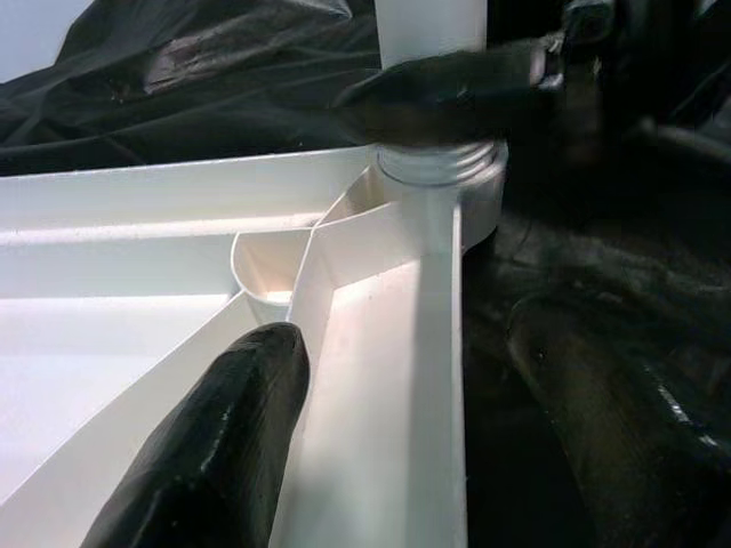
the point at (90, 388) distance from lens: 16.0 cm
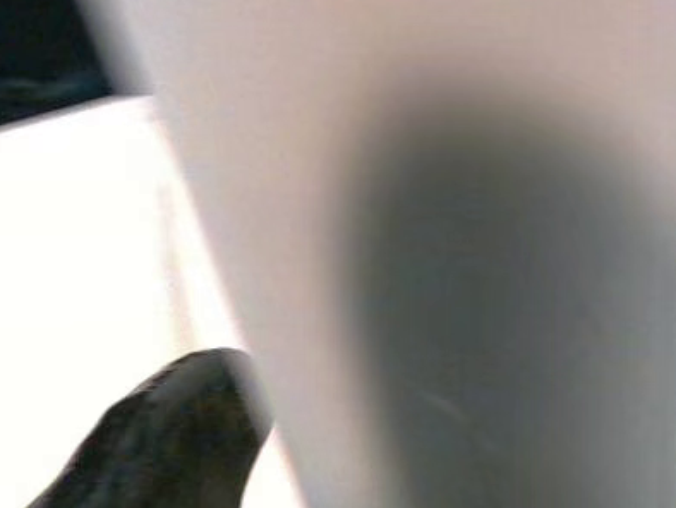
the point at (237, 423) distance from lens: 7.8 cm
